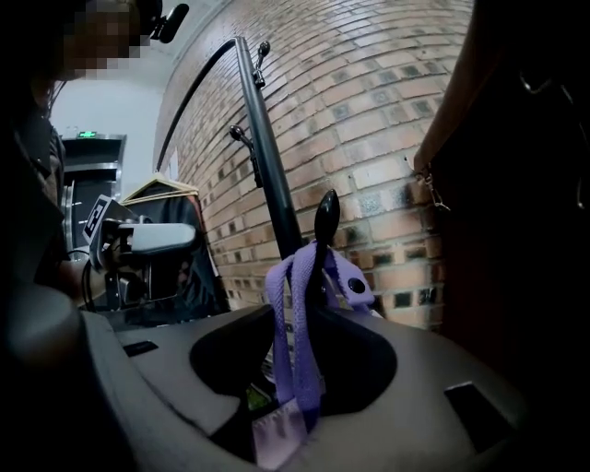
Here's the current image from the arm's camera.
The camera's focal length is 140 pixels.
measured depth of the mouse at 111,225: Not in the image.
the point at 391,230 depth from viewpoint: 27.7 centimeters.
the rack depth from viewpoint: 12.7 centimeters.
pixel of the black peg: 325,213
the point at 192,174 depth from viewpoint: 68.5 centimeters.
